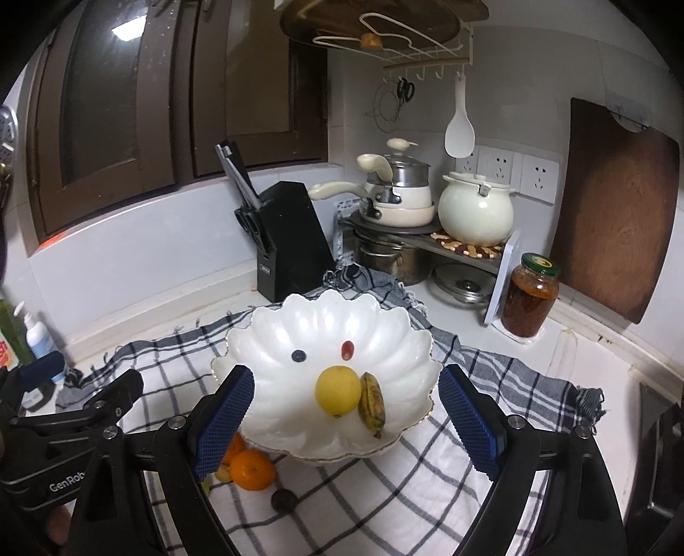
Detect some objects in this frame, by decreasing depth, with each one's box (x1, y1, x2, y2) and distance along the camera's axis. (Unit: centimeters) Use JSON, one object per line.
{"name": "black knife block", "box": [254, 181, 335, 303], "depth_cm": 50.4}
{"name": "white scalloped bowl", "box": [212, 290, 442, 464], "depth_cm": 39.8}
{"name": "red date", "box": [341, 340, 354, 361], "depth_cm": 39.0}
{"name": "glass jar", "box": [501, 253, 560, 338], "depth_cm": 37.5}
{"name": "yellow round fruit", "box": [315, 365, 361, 417], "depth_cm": 28.6}
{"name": "brown spotted banana", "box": [358, 373, 386, 439], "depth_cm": 27.7}
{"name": "orange fruit", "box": [221, 432, 246, 466], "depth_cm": 24.0}
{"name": "checkered cloth", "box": [57, 265, 601, 556], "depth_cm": 21.3}
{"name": "orange fruit", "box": [230, 450, 276, 491], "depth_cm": 21.0}
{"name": "dark round fruit", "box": [271, 488, 298, 514], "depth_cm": 19.7}

